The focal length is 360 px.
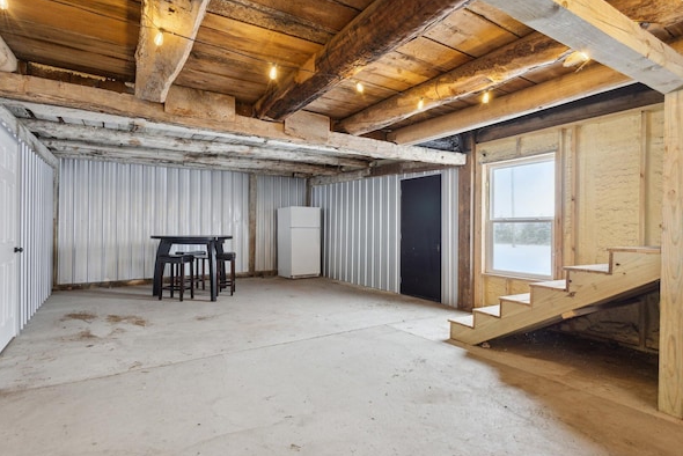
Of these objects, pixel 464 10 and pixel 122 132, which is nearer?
pixel 464 10

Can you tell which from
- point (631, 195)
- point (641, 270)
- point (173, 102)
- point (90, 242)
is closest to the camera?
point (641, 270)

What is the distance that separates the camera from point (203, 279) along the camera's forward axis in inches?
242

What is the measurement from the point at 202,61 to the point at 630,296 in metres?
4.17

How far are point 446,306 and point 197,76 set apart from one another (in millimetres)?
4411

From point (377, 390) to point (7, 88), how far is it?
3.39 meters

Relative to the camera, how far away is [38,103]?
8.59 feet

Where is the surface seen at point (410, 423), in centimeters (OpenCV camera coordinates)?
(41, 117, 217)

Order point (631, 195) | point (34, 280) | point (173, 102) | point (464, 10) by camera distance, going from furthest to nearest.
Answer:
point (34, 280)
point (631, 195)
point (173, 102)
point (464, 10)

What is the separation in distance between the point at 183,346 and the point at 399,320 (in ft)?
8.27

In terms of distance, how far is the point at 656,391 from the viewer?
2.68 metres

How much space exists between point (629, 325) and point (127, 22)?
16.0 ft

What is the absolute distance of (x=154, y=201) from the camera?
6.88m

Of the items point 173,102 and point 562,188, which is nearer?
point 173,102

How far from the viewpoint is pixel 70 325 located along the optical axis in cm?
404

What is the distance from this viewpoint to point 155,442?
1.91m

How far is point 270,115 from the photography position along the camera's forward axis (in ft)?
10.7

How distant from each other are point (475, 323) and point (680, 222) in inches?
70.8

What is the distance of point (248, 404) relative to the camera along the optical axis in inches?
92.0

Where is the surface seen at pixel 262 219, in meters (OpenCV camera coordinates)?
(-1.83, -0.20, 8.16)

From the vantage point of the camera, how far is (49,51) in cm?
239

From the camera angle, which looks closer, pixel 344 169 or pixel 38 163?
pixel 38 163

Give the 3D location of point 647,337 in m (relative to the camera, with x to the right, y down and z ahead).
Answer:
(2.91, 1.04, 3.49)
